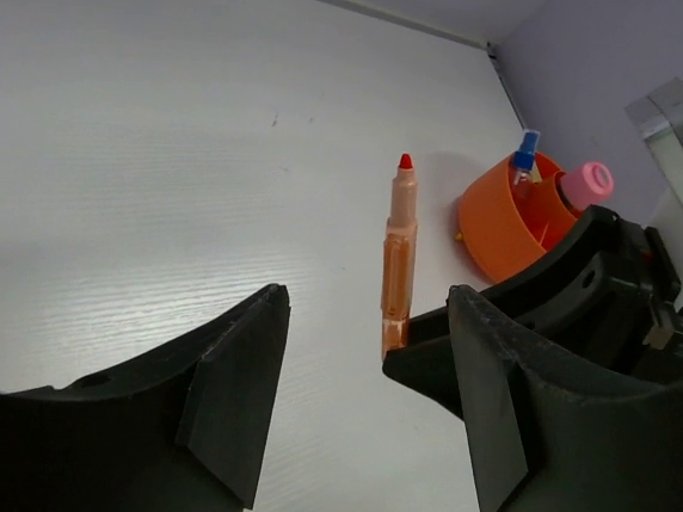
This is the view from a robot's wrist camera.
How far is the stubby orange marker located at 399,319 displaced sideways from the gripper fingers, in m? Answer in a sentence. Relative to the jaws, the side-to-side position of the stubby orange marker located at 399,319 is 0.012 metres right.
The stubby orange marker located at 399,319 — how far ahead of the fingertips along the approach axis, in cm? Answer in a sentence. The approach-axis offset between the TCP and the stubby orange marker located at 399,319 is 2.6 centimetres.
